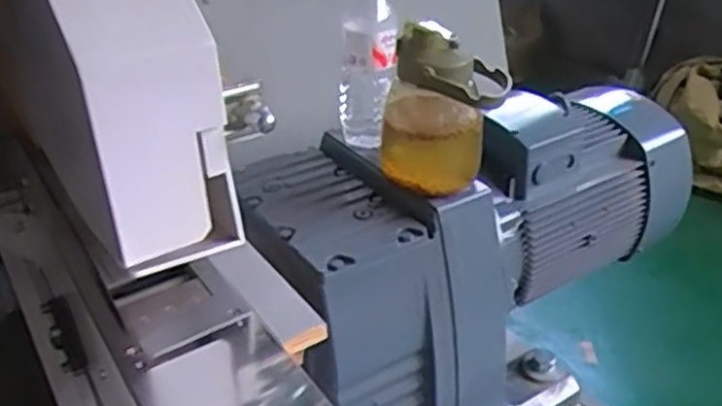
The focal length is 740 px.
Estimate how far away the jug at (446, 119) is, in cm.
85.5
